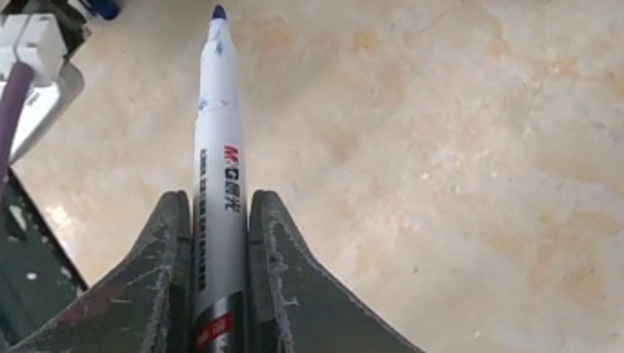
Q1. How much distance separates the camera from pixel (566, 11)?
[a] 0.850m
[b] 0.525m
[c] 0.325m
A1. c

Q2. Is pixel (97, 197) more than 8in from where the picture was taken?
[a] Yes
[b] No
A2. a

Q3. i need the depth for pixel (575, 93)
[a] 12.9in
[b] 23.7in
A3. a

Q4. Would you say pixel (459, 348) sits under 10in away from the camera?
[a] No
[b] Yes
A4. a

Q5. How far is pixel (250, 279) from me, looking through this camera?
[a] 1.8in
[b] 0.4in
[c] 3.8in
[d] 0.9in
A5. c

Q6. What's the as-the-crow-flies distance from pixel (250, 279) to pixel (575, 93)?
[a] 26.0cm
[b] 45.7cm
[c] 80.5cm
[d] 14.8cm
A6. a

